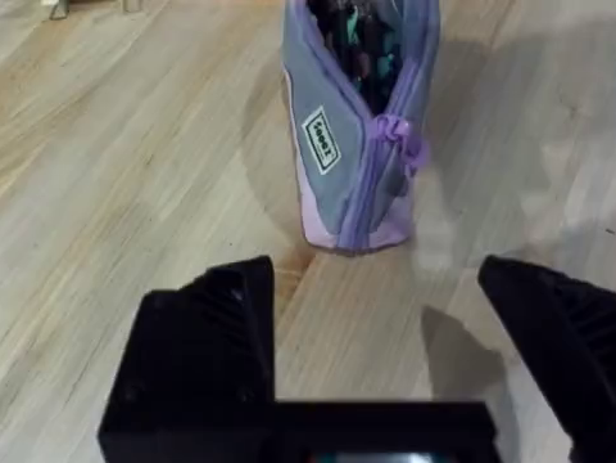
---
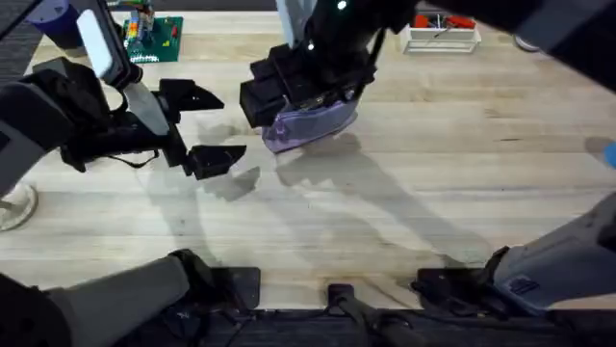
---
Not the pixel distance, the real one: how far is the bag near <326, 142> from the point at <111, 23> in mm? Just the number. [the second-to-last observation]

255

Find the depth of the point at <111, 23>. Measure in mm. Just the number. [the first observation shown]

407

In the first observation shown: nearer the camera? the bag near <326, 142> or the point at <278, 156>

bag near <326, 142>

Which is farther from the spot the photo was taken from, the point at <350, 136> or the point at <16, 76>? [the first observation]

point at <16, 76>

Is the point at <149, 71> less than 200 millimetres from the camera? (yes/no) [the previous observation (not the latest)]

no

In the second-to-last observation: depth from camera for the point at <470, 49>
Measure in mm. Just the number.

400

